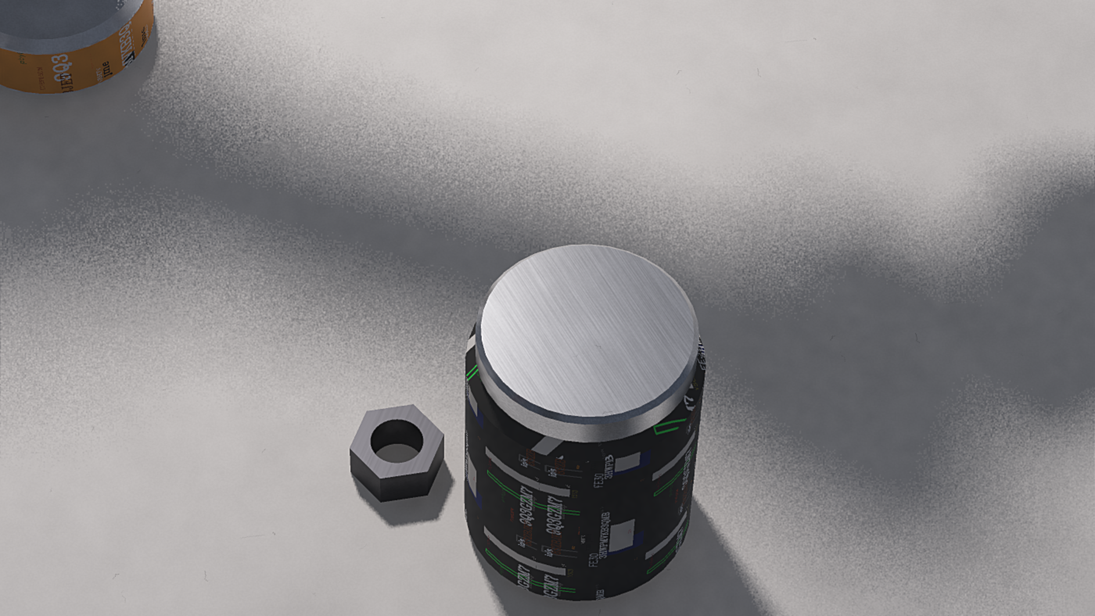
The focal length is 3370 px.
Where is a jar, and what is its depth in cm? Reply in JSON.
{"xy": [582, 422], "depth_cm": 118.6}
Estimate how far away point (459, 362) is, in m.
1.347
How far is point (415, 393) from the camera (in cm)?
133.7
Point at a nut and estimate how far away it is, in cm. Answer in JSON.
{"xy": [391, 432], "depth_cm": 131.5}
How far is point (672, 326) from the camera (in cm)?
121.1
